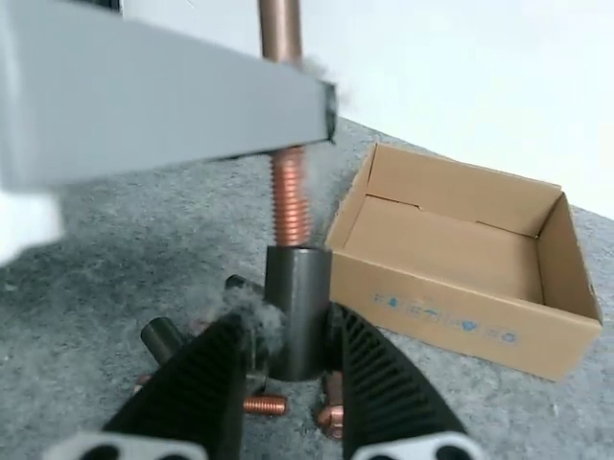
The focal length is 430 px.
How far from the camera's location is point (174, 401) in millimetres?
83

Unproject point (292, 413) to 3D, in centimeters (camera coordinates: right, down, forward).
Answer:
(-1.4, 9.4, 22.2)

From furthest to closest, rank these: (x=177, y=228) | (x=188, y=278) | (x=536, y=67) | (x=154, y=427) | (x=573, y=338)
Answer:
(x=536, y=67), (x=177, y=228), (x=188, y=278), (x=573, y=338), (x=154, y=427)

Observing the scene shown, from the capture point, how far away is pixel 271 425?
0.708 ft

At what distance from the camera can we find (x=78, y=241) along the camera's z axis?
304mm

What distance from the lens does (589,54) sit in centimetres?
36.3

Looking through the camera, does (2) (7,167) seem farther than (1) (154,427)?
No

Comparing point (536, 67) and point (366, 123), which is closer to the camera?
point (536, 67)

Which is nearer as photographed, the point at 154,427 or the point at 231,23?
the point at 154,427

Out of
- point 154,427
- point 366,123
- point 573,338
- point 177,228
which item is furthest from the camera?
point 366,123

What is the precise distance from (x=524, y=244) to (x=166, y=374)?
0.34m

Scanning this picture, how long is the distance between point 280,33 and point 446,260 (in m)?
0.26

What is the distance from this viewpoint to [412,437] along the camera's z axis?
0.253 feet

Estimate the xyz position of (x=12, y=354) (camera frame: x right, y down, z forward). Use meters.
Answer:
(-0.164, 0.067, 0.232)

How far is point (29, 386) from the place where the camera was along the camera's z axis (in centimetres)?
21.8

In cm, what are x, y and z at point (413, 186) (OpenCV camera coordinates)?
(8.3, -3.8, 37.6)

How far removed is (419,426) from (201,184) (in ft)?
1.08

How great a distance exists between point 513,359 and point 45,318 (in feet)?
0.90

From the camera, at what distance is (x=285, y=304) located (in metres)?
0.11

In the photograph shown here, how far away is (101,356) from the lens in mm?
237

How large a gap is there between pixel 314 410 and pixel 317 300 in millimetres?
131

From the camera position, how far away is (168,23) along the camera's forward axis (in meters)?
0.61

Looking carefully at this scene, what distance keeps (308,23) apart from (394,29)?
10.5cm
